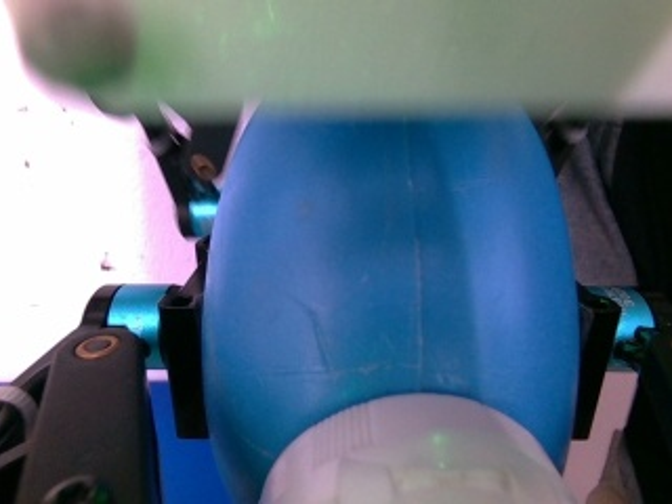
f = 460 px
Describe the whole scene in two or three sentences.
A smooth, scuffed blue bottle-like object with a whitish ridged cap fills the middle of the view, between black jaws with shiny teal joints. A blurry pale green shape covers the top edge. The background is bright pinkish white on the left and dark on the right, with a patch of blue at the lower left.
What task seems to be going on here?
Gripping a bottle
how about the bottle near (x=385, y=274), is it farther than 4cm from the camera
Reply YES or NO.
YES
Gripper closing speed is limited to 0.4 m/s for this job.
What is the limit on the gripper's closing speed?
0.4 m/s
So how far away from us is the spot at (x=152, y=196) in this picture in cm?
Maybe 27.9cm.
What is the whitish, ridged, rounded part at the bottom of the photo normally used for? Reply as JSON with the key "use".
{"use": "closing a container"}
